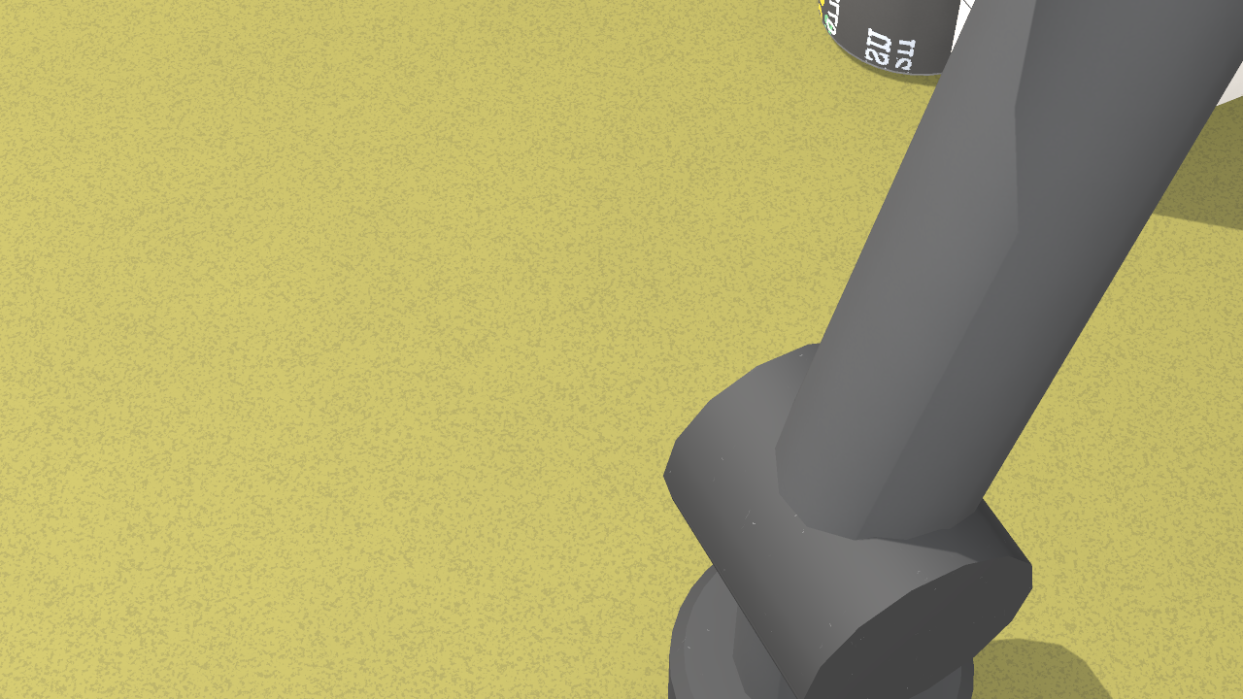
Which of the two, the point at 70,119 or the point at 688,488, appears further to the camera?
the point at 70,119

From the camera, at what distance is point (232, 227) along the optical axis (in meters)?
0.667

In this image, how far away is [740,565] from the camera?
459 mm

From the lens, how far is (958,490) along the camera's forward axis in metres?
0.427

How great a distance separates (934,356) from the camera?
395mm

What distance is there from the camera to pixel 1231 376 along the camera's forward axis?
2.058 ft

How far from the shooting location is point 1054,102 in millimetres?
347

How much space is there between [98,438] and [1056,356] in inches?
13.40

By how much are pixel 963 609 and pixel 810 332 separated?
0.198 metres

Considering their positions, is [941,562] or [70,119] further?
[70,119]

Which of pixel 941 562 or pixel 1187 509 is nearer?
pixel 941 562

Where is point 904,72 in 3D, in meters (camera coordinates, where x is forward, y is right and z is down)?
(0.703, 0.105, -0.103)

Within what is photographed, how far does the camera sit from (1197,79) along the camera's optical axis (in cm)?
34.1

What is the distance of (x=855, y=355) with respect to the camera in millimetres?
412

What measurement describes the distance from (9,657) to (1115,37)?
0.389 m

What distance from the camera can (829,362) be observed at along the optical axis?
0.423 m

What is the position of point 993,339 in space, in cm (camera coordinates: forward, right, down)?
(38.8, 7.7, -0.2)

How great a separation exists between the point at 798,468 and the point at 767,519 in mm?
18

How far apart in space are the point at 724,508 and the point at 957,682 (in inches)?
4.22

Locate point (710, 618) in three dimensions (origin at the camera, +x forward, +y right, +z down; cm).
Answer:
(53.6, 2.5, 7.7)

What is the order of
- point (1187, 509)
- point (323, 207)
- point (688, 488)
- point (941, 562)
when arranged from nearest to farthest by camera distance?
1. point (941, 562)
2. point (688, 488)
3. point (1187, 509)
4. point (323, 207)

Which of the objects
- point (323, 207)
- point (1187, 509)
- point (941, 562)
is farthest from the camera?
point (323, 207)

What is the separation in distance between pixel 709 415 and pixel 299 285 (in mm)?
231
